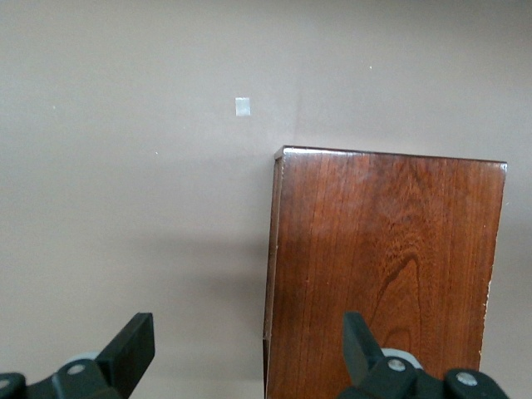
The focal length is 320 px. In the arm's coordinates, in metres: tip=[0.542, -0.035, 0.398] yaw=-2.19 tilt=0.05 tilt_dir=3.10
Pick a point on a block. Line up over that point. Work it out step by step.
Block: at (383, 236)
Where the gripper would land: (256, 208)
Offset right in the picture ≈ 0.145 m
Offset up in the picture ≈ -0.005 m
Picture right, in the arm's axes = (cos(yaw), sin(yaw)) = (cos(-2.19), sin(-2.19)) = (-0.580, -0.814)
Picture up, in the arm's axes = (-sin(yaw), cos(yaw)) = (0.814, -0.580)
Move = offset right × picture right + offset up × picture up = 0.145 × (-0.580, -0.814) + (-0.005) × (0.814, -0.580) = (-0.088, -0.115) m
Target = tip + move = (0.542, -0.035) + (-0.088, -0.115) = (0.454, -0.150) m
Length of the move = √((-0.088)² + (-0.115)²) = 0.145 m
Lined up before moving (within 0.02 m)? 0.145 ≥ 0.02, so no
